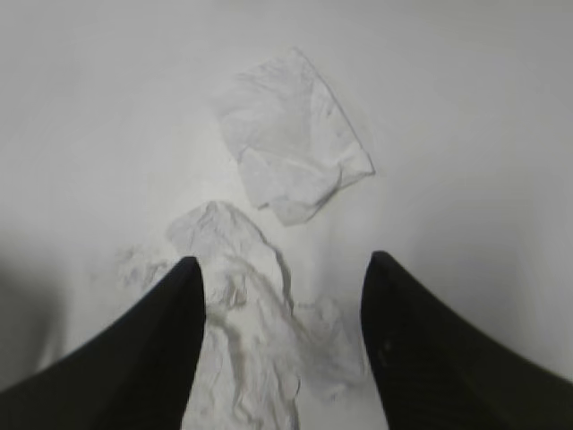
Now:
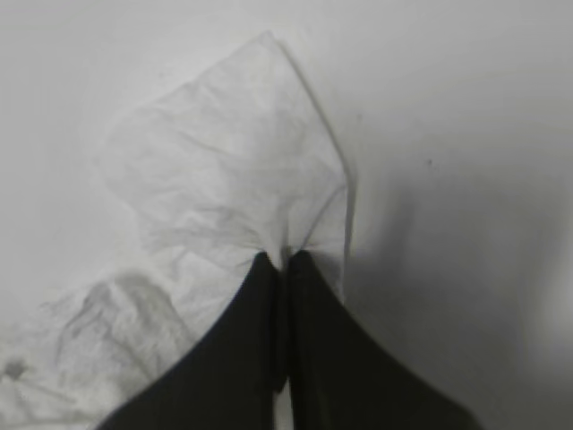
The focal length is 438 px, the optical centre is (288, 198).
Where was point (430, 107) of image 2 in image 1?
[374, 101]
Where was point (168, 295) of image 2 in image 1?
[246, 215]
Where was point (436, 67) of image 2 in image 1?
[374, 81]
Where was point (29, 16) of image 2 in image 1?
[164, 81]
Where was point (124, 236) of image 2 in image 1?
[219, 188]
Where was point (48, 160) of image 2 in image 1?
[175, 154]
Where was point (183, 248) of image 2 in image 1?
[252, 187]
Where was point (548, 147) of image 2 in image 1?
[438, 114]
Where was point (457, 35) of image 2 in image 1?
[382, 65]
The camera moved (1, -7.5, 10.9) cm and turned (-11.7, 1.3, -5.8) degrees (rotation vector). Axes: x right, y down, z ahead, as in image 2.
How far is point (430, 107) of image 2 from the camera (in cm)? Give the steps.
Same point in image 1: (374, 101)
Lens distortion: small
With the camera's turn undone = (374, 101) rotated by (11.7, -1.3, 5.8) degrees = (384, 12)
Shift in y = 12 - 107 = -95 px
Pixels from centre = 12 - 198 = -186 px
Depth = (focal length × move down - pixels from centre × move ahead) / shift = (438 × (-7.5) - (-186) × 10.9) / (-95) = (-3285 - (-2027.4)) / (-95) = -1257.6 / (-95) = 13.2 cm
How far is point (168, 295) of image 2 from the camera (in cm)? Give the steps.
Same point in image 1: (246, 215)
Lens distortion: small
With the camera's turn undone = (246, 215) rotated by (11.7, -1.3, 5.8) degrees = (238, 120)
Shift in y = 120 - 295 = -175 px
Pixels from centre = 120 - 198 = -78 px
Depth = (focal length × move down - pixels from centre × move ahead) / shift = (438 × (-7.5) - (-78) × 10.9) / (-175) = (-3285 - (-850.2)) / (-175) = -2434.8 / (-175) = 13.9 cm
